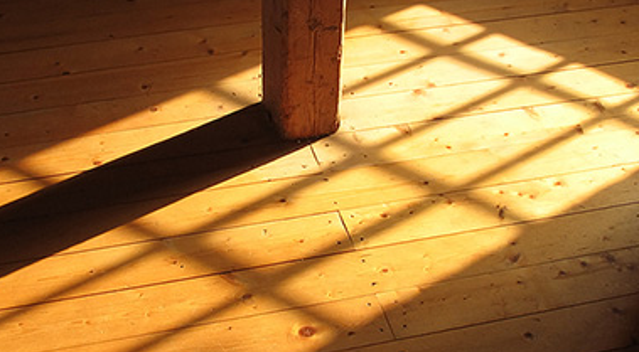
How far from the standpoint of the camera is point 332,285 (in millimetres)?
2326

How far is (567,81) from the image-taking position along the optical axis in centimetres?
301

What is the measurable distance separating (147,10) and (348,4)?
26.0 inches

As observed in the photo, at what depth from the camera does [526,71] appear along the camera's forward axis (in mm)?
3038

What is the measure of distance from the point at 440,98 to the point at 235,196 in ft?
2.40

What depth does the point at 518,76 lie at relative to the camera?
3017mm

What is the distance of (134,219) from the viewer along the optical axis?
8.13ft

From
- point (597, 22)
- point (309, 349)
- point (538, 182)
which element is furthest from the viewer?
point (597, 22)

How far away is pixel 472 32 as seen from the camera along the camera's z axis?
10.5 ft

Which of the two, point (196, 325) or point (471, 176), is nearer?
point (196, 325)

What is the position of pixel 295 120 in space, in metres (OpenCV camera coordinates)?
(-0.06, -0.15, 2.70)

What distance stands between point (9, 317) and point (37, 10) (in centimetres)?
133

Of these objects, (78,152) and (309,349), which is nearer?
(309,349)

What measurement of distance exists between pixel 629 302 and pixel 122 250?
1197 millimetres

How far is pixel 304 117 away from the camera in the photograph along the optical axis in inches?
106

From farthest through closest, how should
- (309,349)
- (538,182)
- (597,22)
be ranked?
(597,22) > (538,182) > (309,349)

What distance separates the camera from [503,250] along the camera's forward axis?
2.44m

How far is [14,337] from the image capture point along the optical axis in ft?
7.14

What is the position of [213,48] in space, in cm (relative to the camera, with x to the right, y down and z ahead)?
(-33, -40, 308)

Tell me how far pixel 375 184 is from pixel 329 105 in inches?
10.3

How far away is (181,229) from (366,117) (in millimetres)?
682

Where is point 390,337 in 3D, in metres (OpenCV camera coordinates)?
(0.16, 0.36, 2.21)

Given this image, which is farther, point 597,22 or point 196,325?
point 597,22
